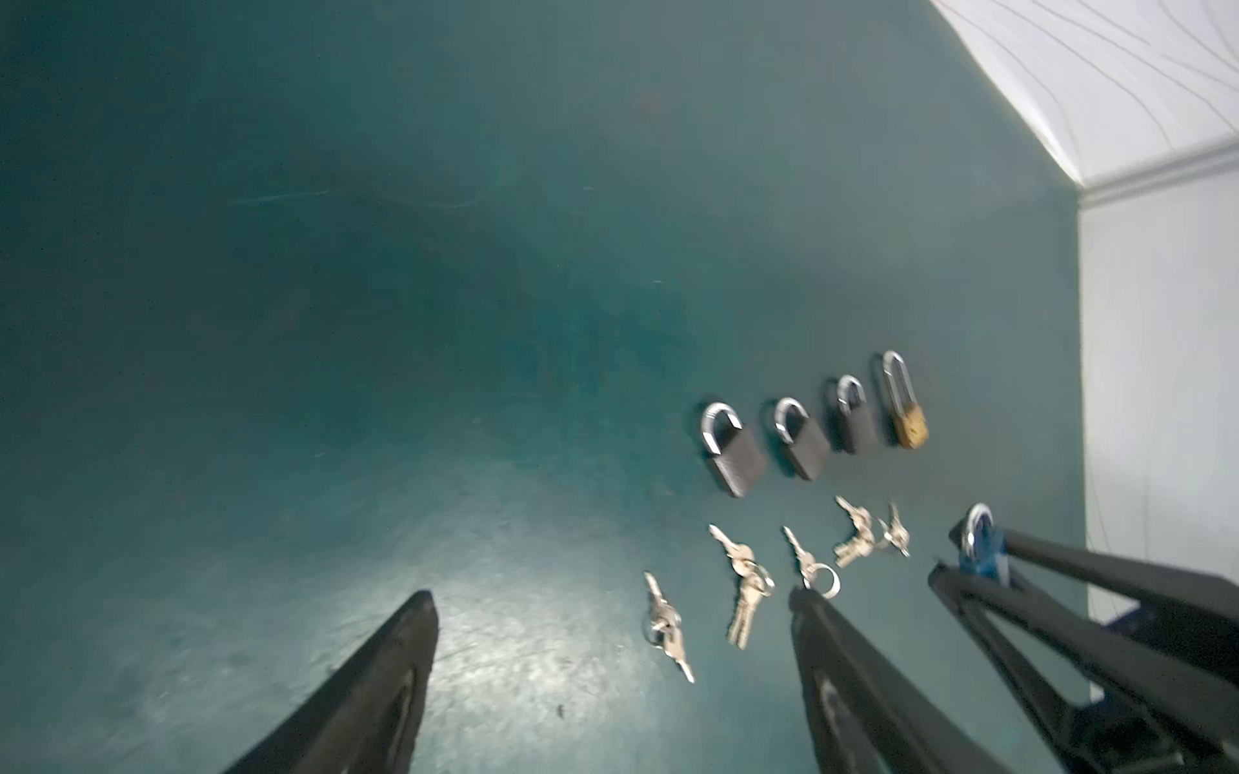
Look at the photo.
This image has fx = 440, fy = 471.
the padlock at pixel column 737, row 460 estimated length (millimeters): 52
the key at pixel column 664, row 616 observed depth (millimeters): 236
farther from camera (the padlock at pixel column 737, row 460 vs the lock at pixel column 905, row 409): lock
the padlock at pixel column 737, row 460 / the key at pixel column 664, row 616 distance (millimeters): 91
